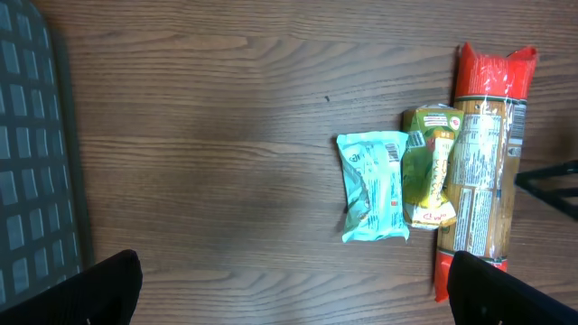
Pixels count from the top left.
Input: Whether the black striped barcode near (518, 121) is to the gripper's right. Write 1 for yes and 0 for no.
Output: 1
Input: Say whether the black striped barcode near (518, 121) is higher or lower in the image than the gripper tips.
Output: higher
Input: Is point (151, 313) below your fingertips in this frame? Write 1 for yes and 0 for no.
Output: 1
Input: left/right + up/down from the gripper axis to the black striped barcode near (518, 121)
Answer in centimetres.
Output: right by 25.6 centimetres and down by 2.8 centimetres
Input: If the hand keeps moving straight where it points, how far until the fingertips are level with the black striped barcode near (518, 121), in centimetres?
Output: 24.3 centimetres
